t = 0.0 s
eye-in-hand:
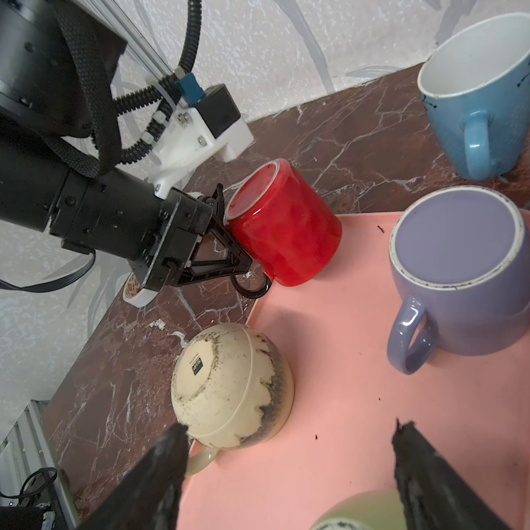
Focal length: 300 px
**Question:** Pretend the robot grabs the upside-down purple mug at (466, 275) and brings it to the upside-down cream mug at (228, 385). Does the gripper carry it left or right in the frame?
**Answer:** Left

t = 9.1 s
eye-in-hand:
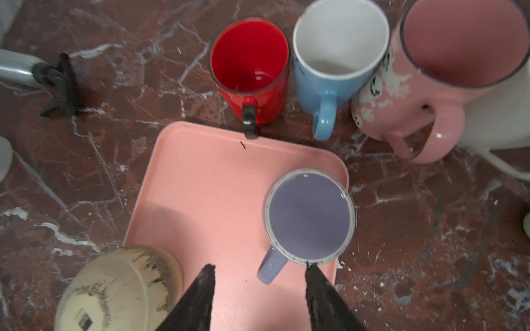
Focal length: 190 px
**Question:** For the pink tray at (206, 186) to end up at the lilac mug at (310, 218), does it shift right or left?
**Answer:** Right

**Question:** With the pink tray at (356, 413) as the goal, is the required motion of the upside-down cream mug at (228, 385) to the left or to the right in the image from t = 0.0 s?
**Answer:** Right

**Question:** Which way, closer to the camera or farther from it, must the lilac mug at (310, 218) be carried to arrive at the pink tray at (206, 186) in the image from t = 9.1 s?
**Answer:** Farther

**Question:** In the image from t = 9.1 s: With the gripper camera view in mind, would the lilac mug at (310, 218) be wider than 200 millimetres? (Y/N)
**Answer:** N

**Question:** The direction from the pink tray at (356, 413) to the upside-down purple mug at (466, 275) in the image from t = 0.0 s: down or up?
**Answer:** Up

